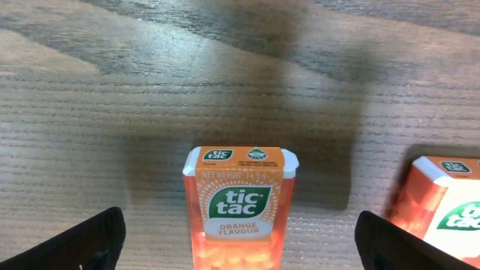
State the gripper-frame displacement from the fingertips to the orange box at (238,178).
Right by 0.1 centimetres, then up by 2.6 centimetres, then back by 0.5 centimetres.
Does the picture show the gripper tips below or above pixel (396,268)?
Above.
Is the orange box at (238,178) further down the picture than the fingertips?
No.
